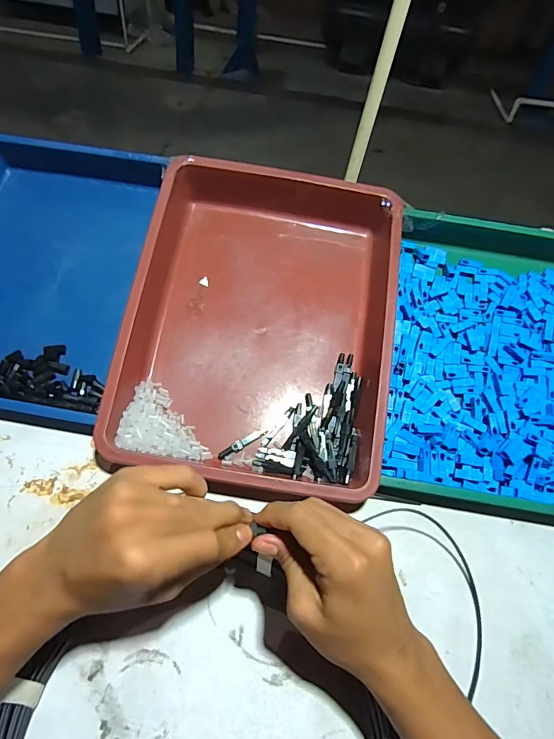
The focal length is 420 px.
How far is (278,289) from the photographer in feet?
1.649

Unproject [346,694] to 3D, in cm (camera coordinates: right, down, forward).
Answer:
(5.2, 24.5, 30.2)

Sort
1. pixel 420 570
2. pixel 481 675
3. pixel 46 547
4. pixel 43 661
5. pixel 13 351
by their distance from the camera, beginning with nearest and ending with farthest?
pixel 46 547, pixel 43 661, pixel 481 675, pixel 420 570, pixel 13 351

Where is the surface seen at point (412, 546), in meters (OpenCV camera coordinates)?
(0.128, 0.169, 0.396)

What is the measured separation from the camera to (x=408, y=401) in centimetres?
45.1

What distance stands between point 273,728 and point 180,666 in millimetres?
80

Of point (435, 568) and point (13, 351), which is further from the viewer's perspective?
point (13, 351)

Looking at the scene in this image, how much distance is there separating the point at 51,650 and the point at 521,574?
1.314 ft

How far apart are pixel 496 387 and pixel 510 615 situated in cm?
22.4

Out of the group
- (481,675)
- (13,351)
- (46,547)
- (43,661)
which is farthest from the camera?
(13,351)

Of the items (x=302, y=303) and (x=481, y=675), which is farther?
(x=302, y=303)

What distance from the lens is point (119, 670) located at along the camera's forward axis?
0.965 ft

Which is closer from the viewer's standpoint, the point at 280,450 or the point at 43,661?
the point at 43,661

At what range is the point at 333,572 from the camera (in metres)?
0.235

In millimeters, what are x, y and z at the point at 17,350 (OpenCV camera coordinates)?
(-282, -19, 453)

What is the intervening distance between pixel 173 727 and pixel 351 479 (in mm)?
246

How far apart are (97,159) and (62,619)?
1.512 ft

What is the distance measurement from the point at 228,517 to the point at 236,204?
39.1cm

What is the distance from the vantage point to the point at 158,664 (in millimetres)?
301

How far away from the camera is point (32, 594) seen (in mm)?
221

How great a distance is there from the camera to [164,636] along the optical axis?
12.38 inches

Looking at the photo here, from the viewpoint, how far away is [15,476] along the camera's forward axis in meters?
0.383

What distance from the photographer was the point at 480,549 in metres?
0.394
